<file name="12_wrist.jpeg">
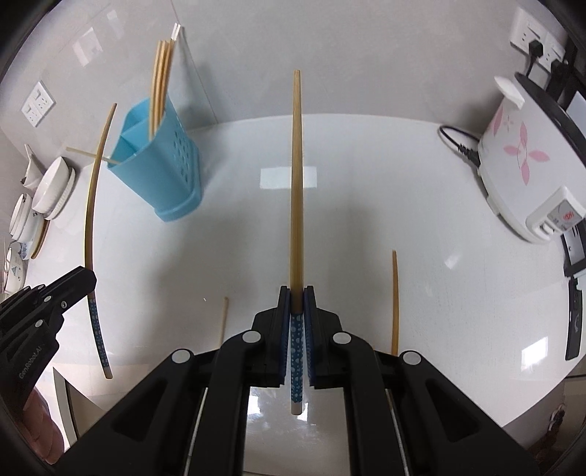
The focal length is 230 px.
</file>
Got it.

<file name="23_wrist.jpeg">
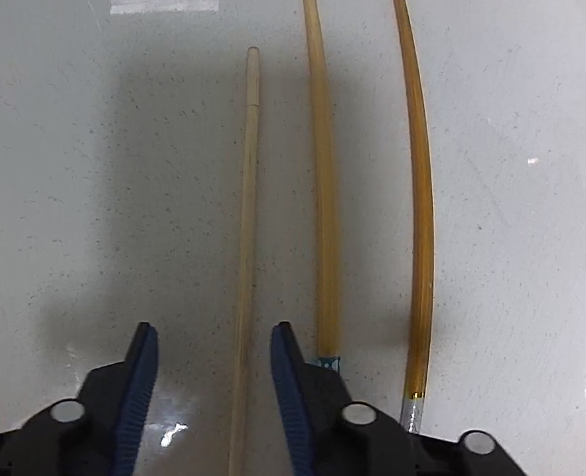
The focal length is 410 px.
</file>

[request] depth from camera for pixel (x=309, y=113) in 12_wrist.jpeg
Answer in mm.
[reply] approximately 348 mm
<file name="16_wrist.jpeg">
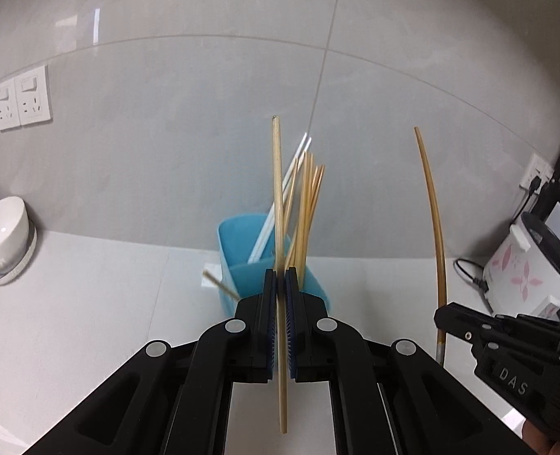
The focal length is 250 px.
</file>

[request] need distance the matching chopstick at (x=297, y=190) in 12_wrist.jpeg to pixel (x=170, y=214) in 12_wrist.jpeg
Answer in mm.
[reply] approximately 235 mm
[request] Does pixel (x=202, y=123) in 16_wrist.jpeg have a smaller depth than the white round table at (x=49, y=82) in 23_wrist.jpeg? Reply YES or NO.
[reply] NO
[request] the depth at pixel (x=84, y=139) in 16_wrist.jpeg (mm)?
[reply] approximately 258 mm
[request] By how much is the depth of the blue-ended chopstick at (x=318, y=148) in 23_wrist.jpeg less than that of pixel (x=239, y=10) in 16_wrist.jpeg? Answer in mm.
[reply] 42 mm
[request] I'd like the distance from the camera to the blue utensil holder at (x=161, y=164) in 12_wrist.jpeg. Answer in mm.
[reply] approximately 209 mm
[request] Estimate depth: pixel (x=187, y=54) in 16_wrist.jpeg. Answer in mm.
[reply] approximately 213 mm
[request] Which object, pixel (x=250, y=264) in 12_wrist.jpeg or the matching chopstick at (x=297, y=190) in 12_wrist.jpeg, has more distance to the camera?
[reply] pixel (x=250, y=264) in 12_wrist.jpeg
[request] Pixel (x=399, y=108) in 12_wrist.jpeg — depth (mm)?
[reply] approximately 316 mm
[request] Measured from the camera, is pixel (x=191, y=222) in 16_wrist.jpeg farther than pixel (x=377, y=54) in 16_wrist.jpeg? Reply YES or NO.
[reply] YES
